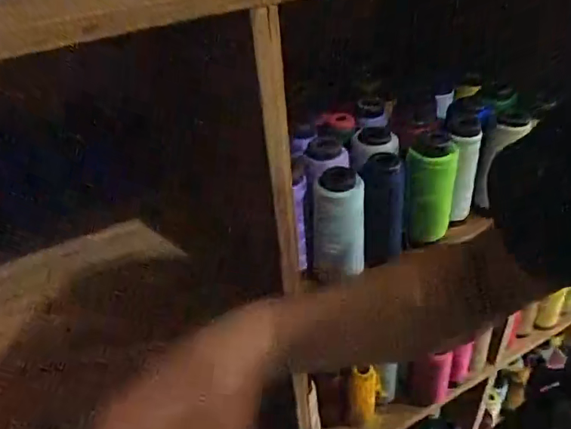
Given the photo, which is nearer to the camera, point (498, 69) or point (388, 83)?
point (388, 83)

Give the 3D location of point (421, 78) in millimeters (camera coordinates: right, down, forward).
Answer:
(139, -139, 483)

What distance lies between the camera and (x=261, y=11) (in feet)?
0.844

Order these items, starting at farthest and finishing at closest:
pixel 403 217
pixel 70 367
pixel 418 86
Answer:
pixel 418 86, pixel 403 217, pixel 70 367

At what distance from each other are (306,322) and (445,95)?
0.963 feet

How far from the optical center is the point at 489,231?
1.643 feet

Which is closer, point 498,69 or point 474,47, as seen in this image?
point 474,47

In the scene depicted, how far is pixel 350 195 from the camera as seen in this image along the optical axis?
0.390 metres

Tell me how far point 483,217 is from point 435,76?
156 mm

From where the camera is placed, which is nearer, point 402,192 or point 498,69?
point 402,192

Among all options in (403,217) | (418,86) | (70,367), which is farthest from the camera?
(418,86)

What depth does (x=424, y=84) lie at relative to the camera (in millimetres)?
495

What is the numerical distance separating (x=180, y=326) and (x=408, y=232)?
232 millimetres

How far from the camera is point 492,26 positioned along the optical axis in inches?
18.02

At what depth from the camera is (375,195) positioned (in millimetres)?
425

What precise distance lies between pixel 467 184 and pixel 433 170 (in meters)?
0.079

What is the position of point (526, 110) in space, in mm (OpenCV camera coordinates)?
(248, -107, 486)

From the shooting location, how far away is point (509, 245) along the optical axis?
0.511 meters

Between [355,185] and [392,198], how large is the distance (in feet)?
0.191

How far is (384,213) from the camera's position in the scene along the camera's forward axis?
1.451ft

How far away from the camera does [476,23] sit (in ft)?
1.427

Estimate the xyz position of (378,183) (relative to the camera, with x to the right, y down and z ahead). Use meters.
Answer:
(0.082, -0.027, 0.416)

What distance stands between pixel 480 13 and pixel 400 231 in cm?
21.0
